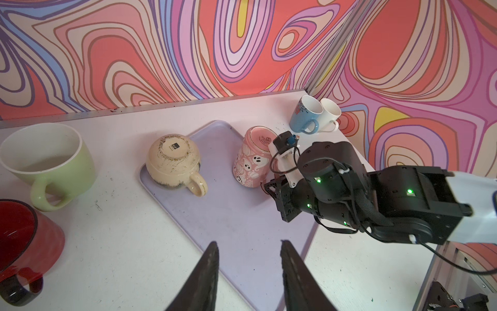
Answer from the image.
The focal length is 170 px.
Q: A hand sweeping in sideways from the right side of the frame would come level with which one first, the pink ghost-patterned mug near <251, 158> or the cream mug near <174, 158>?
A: the pink ghost-patterned mug
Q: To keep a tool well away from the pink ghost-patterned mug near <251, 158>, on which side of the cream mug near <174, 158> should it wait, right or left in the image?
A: left
